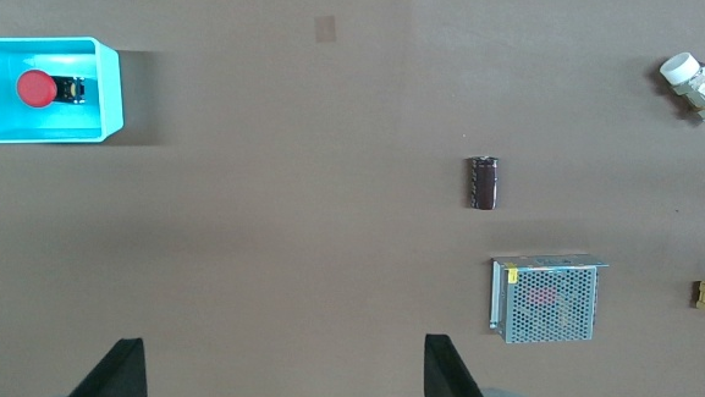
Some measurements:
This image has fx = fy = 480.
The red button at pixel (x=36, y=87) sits 44.8 cm from the gripper's fingertips.
